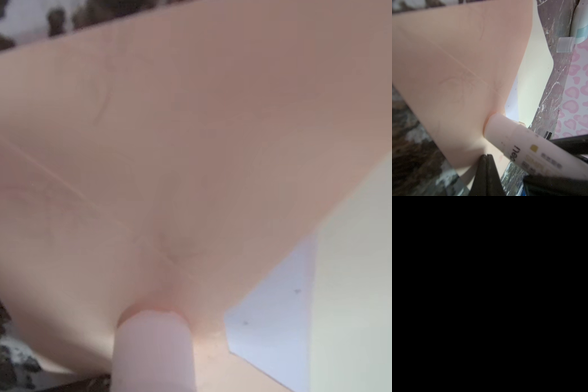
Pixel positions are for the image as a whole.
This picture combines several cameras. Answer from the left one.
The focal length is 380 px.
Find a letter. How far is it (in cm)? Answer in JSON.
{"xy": [276, 331], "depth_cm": 11.2}
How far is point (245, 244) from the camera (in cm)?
9.4
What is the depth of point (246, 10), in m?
0.066
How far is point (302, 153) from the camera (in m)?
0.080
